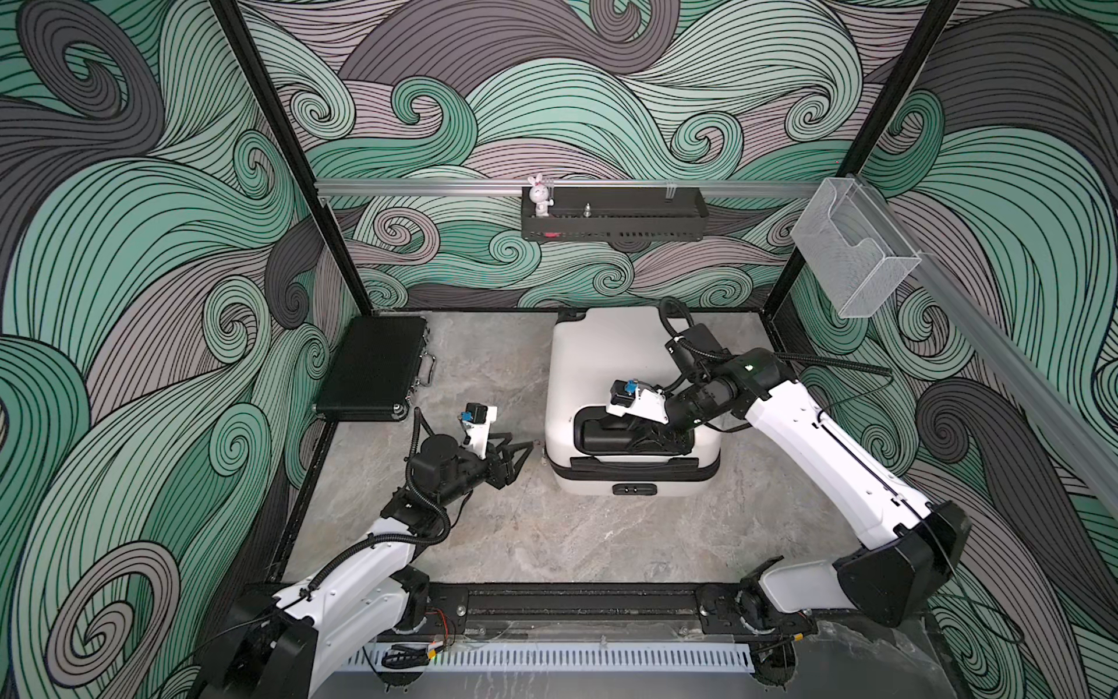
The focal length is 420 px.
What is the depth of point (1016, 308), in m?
0.619
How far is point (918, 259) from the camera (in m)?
0.741
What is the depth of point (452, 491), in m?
0.685
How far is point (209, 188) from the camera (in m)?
0.702
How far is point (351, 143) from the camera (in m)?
0.913
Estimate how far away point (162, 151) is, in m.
0.615
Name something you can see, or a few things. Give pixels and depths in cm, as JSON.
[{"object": "white slotted cable duct", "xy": [647, 655], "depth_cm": 71.0}, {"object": "white bunny figurine", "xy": [538, 193], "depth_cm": 89.8}, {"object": "black flat case", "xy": [375, 364], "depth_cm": 104.9}, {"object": "black base rail", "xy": [736, 606], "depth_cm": 74.5}]
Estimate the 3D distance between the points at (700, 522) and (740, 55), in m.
0.902
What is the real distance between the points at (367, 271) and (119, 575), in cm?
79.5
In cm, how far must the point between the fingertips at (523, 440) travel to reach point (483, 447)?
10.8
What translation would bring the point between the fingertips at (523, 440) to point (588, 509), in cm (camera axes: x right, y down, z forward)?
12.9, 15.7, 6.1
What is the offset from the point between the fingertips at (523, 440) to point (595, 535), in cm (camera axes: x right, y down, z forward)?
14.0, 19.1, 2.4
